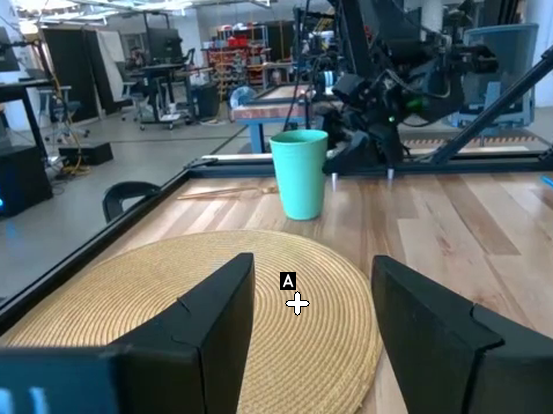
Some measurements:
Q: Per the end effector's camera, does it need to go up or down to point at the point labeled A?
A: Seen from the hand camera, aiming at the point labeled A calls for a shift down.
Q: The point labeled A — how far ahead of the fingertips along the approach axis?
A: The forward distance from the fingertips along the gripper's axis to the point labeled A is 22.8 centimeters.
